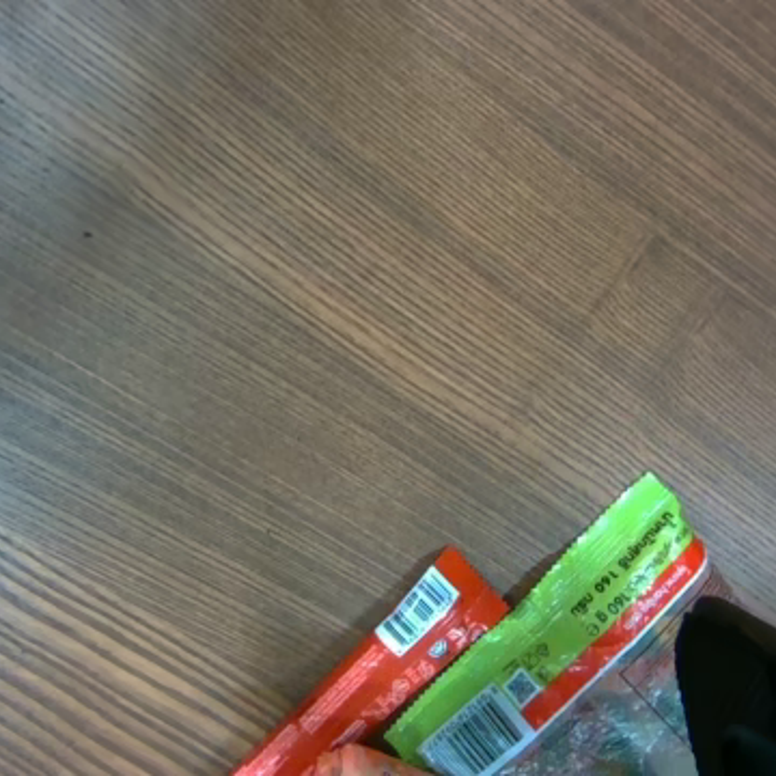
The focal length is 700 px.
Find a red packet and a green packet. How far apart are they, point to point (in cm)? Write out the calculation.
Red packet: pixel (449, 611), depth ≈ 26.1 cm
Green packet: pixel (630, 567), depth ≈ 26.4 cm
Difference in the image plane ≈ 7.1 cm
Depth difference = 26.4 - 26.1 = 0.3 cm
Total distance = sqrt(difference in the image plane^2 + depth difference^2) = sqrt(7.1^2 + 0.3^2) = 7.1 cm
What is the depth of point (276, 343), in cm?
24.7
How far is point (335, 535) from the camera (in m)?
0.259
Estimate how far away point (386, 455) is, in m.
0.257
